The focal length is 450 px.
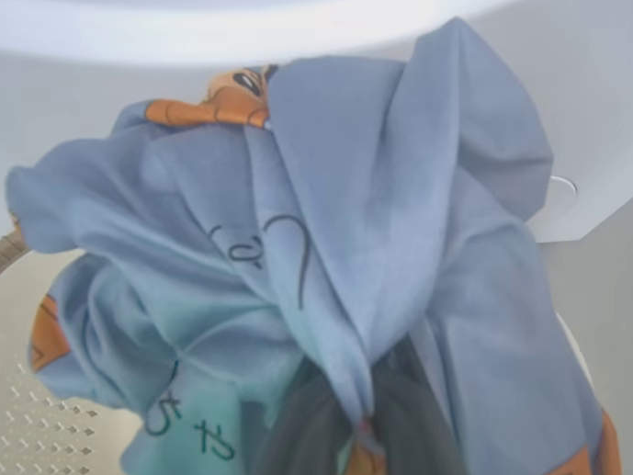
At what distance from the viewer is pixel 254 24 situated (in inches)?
7.28

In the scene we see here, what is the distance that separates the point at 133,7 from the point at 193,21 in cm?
2.2

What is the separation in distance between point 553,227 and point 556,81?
19.7 centimetres

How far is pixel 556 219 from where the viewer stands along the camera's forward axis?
0.356m

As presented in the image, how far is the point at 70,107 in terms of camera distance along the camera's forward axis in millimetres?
200

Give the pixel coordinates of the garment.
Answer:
[356,214]

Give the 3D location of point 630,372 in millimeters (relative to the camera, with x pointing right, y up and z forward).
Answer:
(270, -118, 361)

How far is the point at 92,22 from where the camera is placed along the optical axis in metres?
0.179

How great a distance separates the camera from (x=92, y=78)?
0.189 metres

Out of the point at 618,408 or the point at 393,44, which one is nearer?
the point at 393,44

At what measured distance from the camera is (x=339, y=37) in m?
0.187

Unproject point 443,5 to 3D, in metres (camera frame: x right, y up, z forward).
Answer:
(0.051, 0.094, 0.176)

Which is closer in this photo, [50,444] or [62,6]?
[62,6]

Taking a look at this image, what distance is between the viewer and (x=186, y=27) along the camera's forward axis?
0.184 meters

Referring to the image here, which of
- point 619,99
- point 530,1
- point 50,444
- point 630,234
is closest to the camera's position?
point 530,1

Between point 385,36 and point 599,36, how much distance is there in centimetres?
9.6

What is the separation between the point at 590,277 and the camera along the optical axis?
398mm

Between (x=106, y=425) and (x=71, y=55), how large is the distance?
0.266 m
